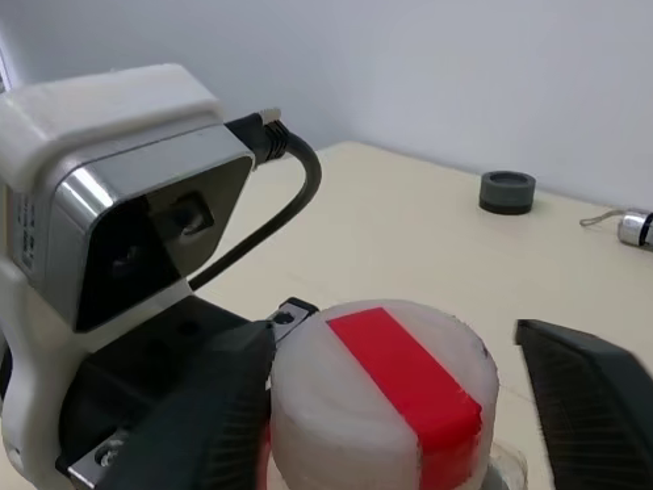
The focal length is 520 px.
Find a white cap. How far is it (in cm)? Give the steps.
Pixel: (385, 385)
Opposite edges: (272, 414), (493, 420)
Size in the image = √((493 - 272)² + (420 - 414)²) = 221 px
Actual size ≈ 3.7 cm
Distance = focal length · actual size / size in the image = 520 · 3.7 / 221 = 8.7 cm
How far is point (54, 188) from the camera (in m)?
0.092
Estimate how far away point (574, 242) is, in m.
0.545
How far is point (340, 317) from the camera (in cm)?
10.6
